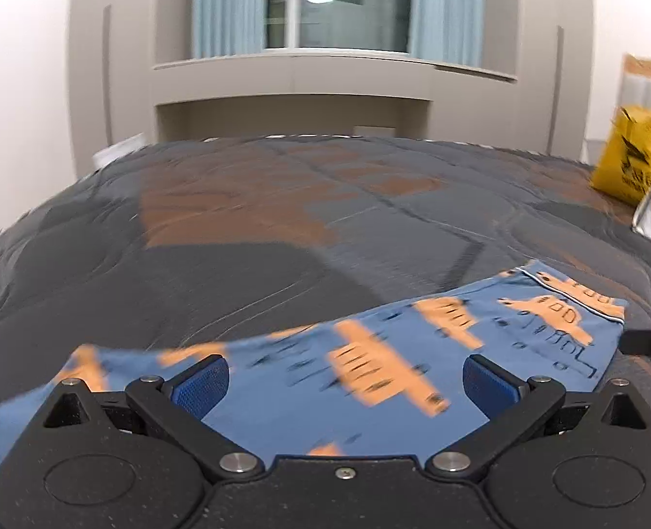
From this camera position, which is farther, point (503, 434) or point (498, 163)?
point (498, 163)

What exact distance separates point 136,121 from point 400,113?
148.4 cm

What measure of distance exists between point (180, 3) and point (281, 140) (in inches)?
59.22

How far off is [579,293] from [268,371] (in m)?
0.337

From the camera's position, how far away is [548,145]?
1720mm

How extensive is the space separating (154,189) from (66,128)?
1.546 m

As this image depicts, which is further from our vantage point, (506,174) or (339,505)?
(506,174)

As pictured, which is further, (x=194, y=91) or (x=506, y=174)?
(x=194, y=91)

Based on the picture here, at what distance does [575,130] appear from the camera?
1658 millimetres

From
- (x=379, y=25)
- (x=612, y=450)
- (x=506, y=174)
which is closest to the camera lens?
(x=612, y=450)

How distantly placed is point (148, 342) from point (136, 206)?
1.254 ft

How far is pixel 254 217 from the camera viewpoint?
1.636 ft

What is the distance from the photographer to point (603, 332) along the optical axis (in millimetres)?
268

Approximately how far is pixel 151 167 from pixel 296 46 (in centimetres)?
176.1

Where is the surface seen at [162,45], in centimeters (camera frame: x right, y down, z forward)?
(-91.2, -118.5, 155.3)

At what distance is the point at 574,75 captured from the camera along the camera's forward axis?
1.503 meters

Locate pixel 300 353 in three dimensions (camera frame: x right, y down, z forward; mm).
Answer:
(-18, 66, 260)

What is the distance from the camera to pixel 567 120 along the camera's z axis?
1.636 m

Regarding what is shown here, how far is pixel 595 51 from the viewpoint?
4.556ft

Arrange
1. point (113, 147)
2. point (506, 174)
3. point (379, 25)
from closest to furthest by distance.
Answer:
point (506, 174) → point (113, 147) → point (379, 25)

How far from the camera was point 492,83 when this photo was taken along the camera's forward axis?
1.578m

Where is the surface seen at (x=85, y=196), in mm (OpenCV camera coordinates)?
(-503, -141, 623)

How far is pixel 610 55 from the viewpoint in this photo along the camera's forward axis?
128.5 centimetres
